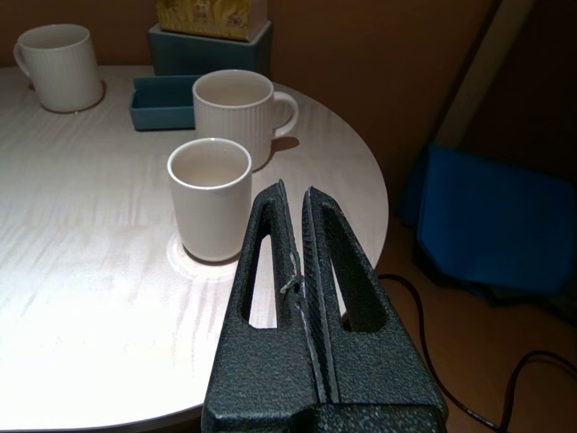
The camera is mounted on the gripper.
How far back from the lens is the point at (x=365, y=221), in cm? 43.7
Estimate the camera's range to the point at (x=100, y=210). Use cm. 45.1
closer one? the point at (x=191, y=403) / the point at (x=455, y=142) point at (x=191, y=403)
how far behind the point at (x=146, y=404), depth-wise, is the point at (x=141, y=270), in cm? 9.0
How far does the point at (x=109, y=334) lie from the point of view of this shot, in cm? 34.3
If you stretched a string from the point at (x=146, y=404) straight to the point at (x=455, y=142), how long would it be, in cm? 74.2
